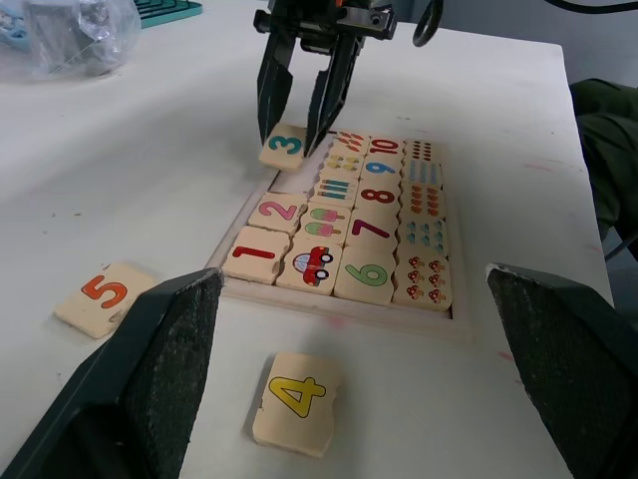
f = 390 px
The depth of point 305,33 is 24.6 cm.
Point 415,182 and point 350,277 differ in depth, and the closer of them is point 350,277.
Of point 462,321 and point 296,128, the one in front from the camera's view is point 462,321.
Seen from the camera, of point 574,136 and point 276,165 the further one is point 574,136.
